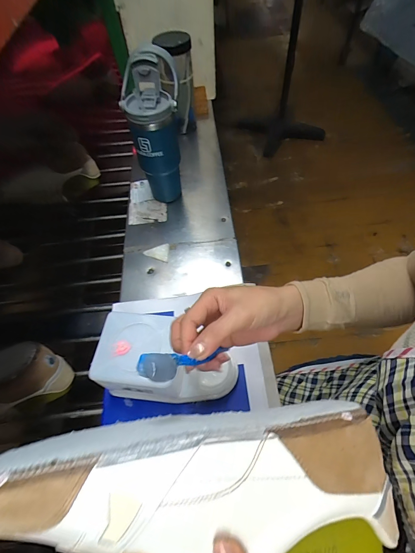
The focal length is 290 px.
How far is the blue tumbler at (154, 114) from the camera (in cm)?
58.6
